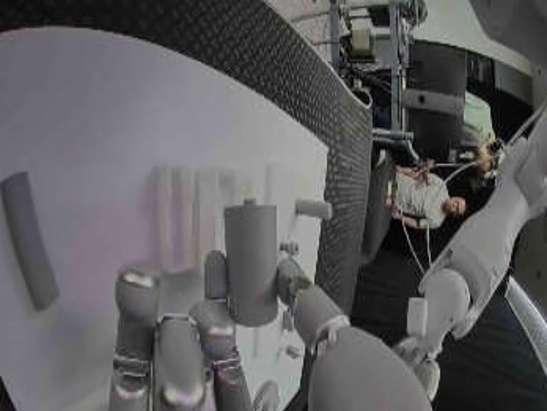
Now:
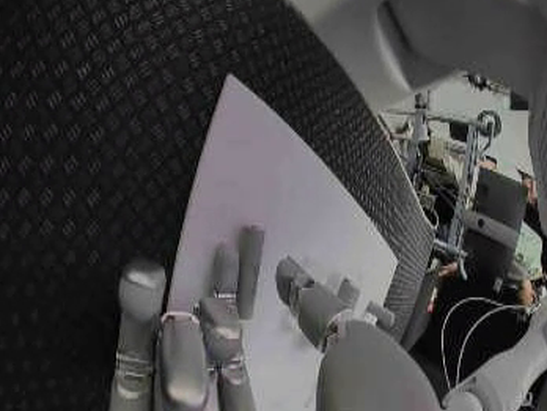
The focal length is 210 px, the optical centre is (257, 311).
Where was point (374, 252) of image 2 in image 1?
[285, 137]
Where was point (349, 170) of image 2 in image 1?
[201, 39]
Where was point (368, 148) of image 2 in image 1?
[230, 10]
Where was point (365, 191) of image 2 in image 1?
[240, 60]
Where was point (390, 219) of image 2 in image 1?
[299, 95]
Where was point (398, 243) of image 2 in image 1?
[322, 125]
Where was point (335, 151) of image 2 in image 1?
[166, 23]
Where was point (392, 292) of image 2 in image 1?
[332, 186]
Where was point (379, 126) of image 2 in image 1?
out of view
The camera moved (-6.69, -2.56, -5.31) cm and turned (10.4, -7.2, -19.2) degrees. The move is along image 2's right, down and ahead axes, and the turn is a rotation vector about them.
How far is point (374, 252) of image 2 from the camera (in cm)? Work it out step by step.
In image 1: (285, 137)
Lens distortion: too large to triangulate
Depth by eye ≈ 26.3 cm
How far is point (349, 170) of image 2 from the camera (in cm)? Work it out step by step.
In image 1: (201, 39)
Lens distortion: too large to triangulate
Depth by eye ≈ 17.8 cm
